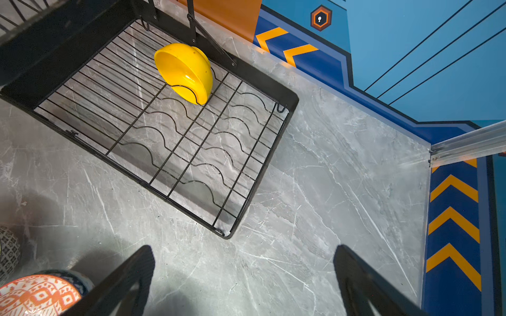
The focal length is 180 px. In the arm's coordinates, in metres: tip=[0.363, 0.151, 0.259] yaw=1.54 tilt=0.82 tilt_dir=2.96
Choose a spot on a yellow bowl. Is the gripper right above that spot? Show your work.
Yellow bowl: at (185, 62)
Going straight down, the gripper lands at: (224, 229)
Offset right in the picture ≈ -0.073 m
Offset up in the picture ≈ 0.238 m
Picture right, in the arm's axes = (cos(yaw), sin(yaw)) = (cos(1.54), sin(1.54)) = (0.031, 1.000)
Picture up, in the arm's axes = (-sin(yaw), cos(yaw)) = (-1.000, 0.031)
Move = offset right × picture right + offset up × picture up = -0.073 × (0.031, 1.000) + 0.238 × (-1.000, 0.031) = (-0.240, -0.066) m
New position = tip + move = (0.363, 0.151) + (-0.240, -0.066) = (0.123, 0.085) m
Length of the move = √((-0.240)² + (-0.066)²) = 0.249 m
Lined up (within 0.02 m)? 0.249 ≥ 0.02, so no
